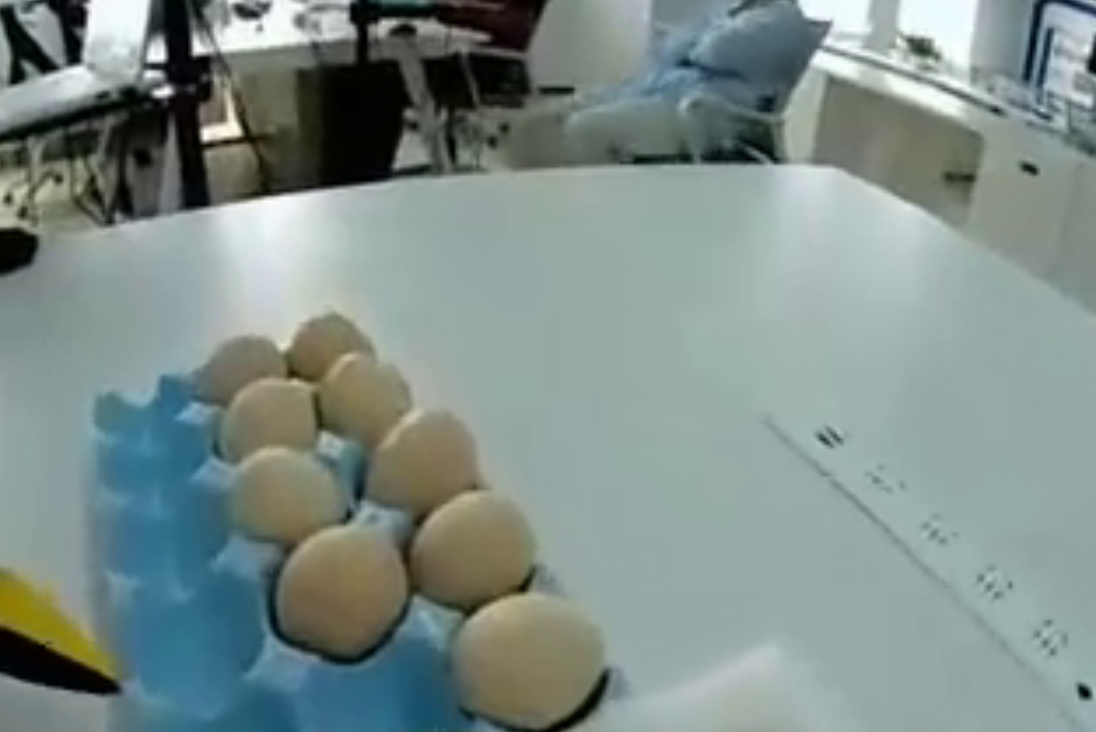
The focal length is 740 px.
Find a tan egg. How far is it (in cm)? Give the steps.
Position in the image: (526, 649)
Endpoints: (460, 683), (601, 640)
Size in the image = √((601 − 460)² + (683 − 640)²) = 147 px
Real size ≈ 4.3 cm
Depth = focal length × real size / size in the image = 740 × 4.3 / 147 = 21.6 cm
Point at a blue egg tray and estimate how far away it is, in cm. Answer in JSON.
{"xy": [222, 716], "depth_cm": 20.8}
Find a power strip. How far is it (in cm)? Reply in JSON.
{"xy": [1024, 614], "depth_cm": 27.3}
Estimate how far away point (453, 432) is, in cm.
27.8
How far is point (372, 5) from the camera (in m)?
1.594
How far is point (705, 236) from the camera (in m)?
0.626
